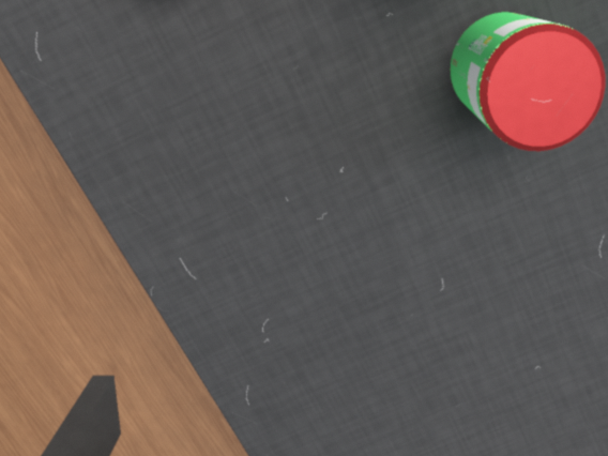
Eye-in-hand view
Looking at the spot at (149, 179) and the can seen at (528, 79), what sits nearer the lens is the can seen at (528, 79).
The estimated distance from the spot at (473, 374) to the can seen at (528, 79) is 11.2 inches.
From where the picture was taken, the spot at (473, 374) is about 23.5 inches away.
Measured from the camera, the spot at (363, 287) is 22.5 inches away.
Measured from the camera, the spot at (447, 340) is 23.1 inches away.
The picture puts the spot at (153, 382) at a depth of 57.0 inches.
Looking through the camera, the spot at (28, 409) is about 58.1 inches away.
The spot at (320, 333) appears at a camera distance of 23.1 inches.
